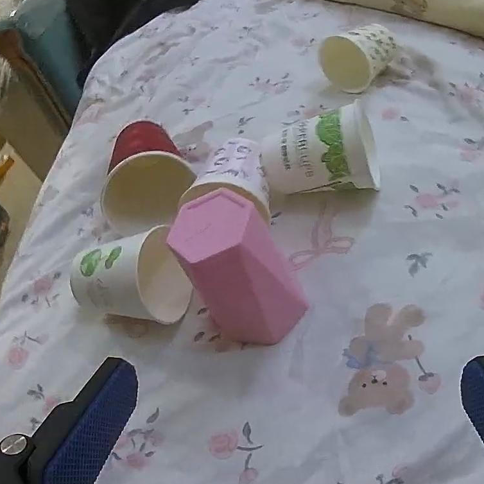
In the real world, how wide is the pink cup at 219,239?
[A] 2 in [B] 1 in
Answer: [A]
I'd like the distance from the camera to the floral sheet at 316,477.
[A] 8 in [B] 5 in
Answer: [A]
